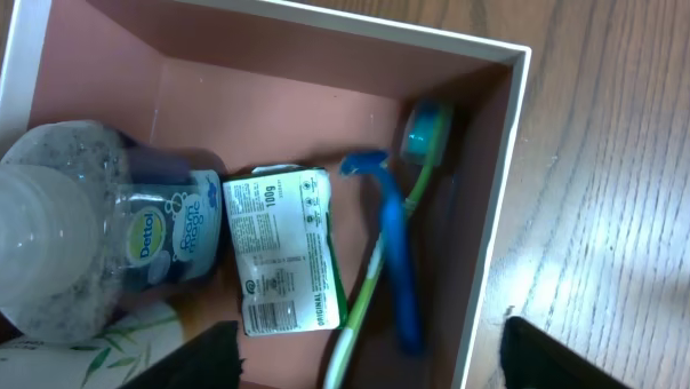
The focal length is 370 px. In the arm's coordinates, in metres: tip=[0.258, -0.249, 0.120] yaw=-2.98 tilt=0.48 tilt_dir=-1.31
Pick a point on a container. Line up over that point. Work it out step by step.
Container: at (270, 81)
Going straight down, the gripper lands at: (371, 269)
Offset right in the picture ≈ -0.063 m
Offset up in the picture ≈ 0.112 m
Picture right, in the arm's axes = (cos(yaw), sin(yaw)) = (cos(-2.98), sin(-2.98)) = (-0.987, -0.161)
Picture up, in the arm's axes = (-sin(yaw), cos(yaw)) = (0.161, -0.987)
Move = offset right × picture right + offset up × picture up = -0.063 × (-0.987, -0.161) + 0.112 × (0.161, -0.987) = (0.080, -0.100) m
Goal = tip + move = (0.258, -0.249) + (0.080, -0.100) = (0.338, -0.349) m
Length of the move = √(0.080² + (-0.100)²) = 0.128 m
Lined up before the move (within 0.02 m)? 0.128 ≥ 0.02, so no
